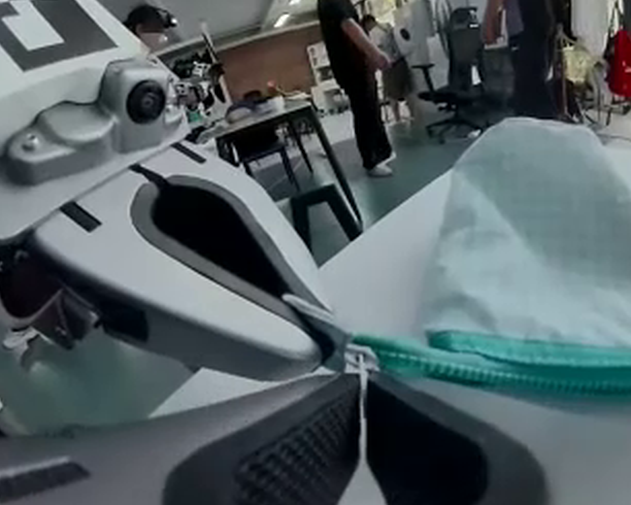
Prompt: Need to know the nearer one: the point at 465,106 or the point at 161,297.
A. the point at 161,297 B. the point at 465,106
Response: A.

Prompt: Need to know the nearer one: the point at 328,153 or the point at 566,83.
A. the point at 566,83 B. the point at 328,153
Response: B.

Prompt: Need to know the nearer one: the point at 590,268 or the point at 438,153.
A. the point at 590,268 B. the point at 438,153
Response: A.

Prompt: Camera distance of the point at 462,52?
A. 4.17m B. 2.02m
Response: B.

